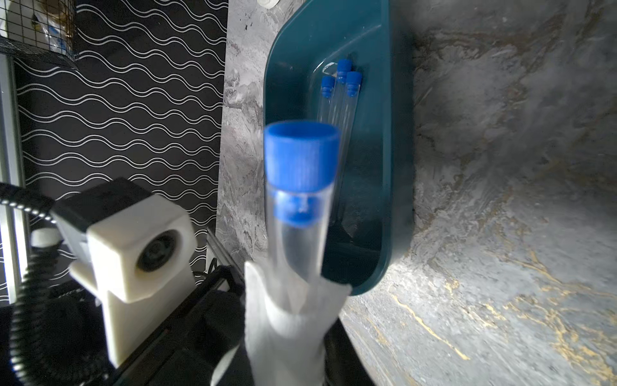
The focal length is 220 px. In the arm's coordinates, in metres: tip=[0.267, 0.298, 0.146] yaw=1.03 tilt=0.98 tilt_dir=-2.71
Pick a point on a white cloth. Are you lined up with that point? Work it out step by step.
White cloth: pixel (279, 349)
Going straight down, the gripper lands at: (428, 258)
Gap right in the image ≈ 0.016 m (as if seen from straight overhead; perspective puts the point's pixel left of the landing spot)
Gap up in the image ≈ 0.003 m
Image right, in the arm's axes = (cos(yaw), sin(yaw)) = (cos(1.03), sin(1.03)) = (0.515, 0.857)
Image up, in the arm's axes = (-sin(yaw), cos(yaw)) = (-0.857, 0.515)
Move = gap right × image right + gap up × image up = 0.016 × (0.515, 0.857) + 0.003 × (-0.857, 0.515) = (0.006, 0.015) m
Goal = tip + move = (0.267, 0.298) + (0.006, 0.015) = (0.273, 0.313) m
Distance to move = √(0.006² + 0.015²) = 0.016 m
Lined up (within 0.02 m)? 0.016 < 0.02, so yes
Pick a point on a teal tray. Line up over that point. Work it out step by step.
Teal tray: pixel (356, 30)
Going straight down, the gripper lands at: (428, 258)
Gap right in the image ≈ -0.059 m
Gap up in the image ≈ 0.207 m
Image right, in the arm's axes = (cos(yaw), sin(yaw)) = (cos(1.03), sin(1.03)) = (0.515, 0.857)
Image up, in the arm's axes = (-sin(yaw), cos(yaw)) = (-0.857, 0.515)
Move = gap right × image right + gap up × image up = -0.059 × (0.515, 0.857) + 0.207 × (-0.857, 0.515) = (-0.208, 0.056) m
Goal = tip + move = (0.267, 0.298) + (-0.208, 0.056) = (0.059, 0.354) m
Distance to move = √((-0.208)² + 0.056²) = 0.215 m
Lined up before the move (within 0.02 m)? 0.215 ≥ 0.02, so no
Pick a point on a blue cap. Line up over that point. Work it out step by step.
Blue cap: pixel (354, 77)
Going straight down, the gripper lands at: (428, 258)
Gap right in the image ≈ -0.061 m
Gap up in the image ≈ 0.162 m
Image right, in the arm's axes = (cos(yaw), sin(yaw)) = (cos(1.03), sin(1.03)) = (0.515, 0.857)
Image up, in the arm's axes = (-sin(yaw), cos(yaw)) = (-0.857, 0.515)
Move = gap right × image right + gap up × image up = -0.061 × (0.515, 0.857) + 0.162 × (-0.857, 0.515) = (-0.170, 0.031) m
Goal = tip + move = (0.267, 0.298) + (-0.170, 0.031) = (0.097, 0.329) m
Distance to move = √((-0.170)² + 0.031²) = 0.173 m
Lined up before the move (within 0.02 m)? 0.173 ≥ 0.02, so no
